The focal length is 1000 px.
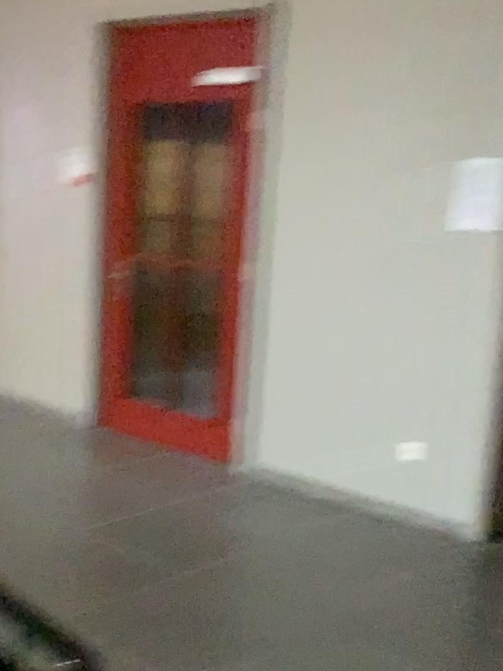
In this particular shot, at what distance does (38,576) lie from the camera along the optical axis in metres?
3.72

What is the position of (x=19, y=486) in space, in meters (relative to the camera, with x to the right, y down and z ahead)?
(-1.13, 0.73, 4.82)

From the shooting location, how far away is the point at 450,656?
10.9 ft

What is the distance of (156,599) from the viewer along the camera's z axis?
3604 millimetres

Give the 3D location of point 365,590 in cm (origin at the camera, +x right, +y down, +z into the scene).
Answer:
(44, 99, 385)

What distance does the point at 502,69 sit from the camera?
14.9ft

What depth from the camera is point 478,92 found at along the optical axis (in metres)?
4.60

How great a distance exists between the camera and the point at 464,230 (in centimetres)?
468

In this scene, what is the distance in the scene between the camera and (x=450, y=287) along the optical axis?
4742 mm

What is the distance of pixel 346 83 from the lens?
5023 mm

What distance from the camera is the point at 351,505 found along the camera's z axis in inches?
195
